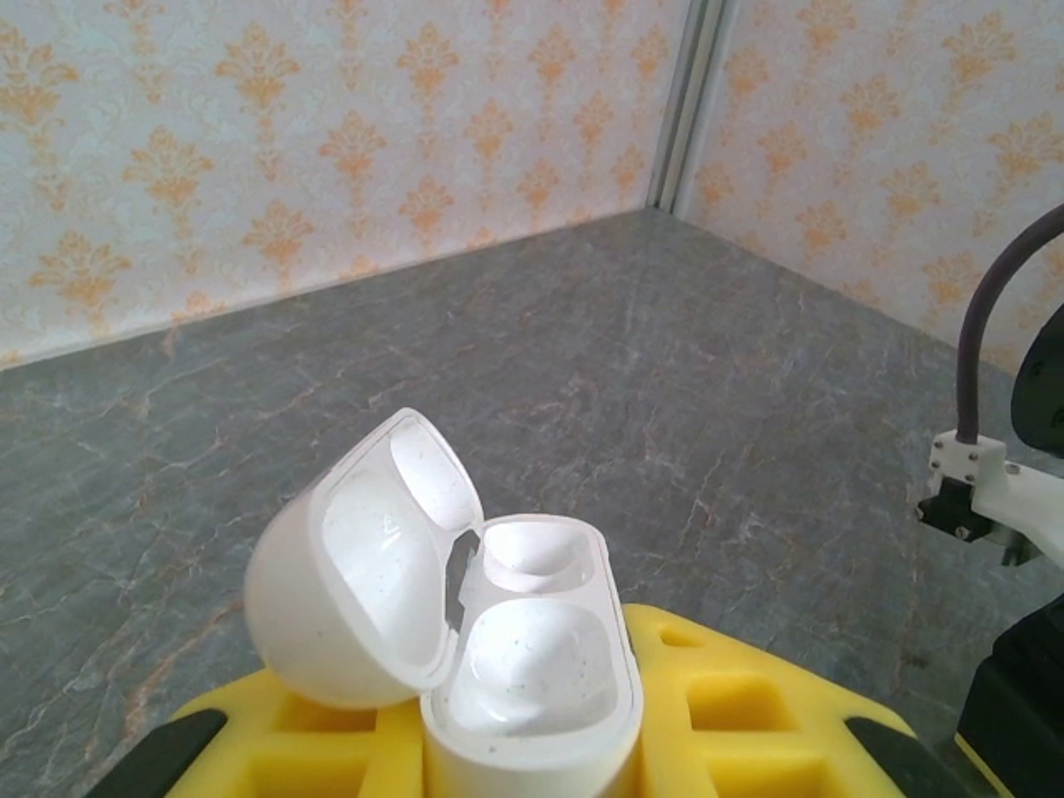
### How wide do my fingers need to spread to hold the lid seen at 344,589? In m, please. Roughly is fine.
Somewhere near 0.02 m.

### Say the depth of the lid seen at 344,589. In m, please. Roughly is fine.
Looks like 0.06 m.

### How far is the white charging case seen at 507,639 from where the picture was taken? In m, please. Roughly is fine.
Looks like 0.07 m.

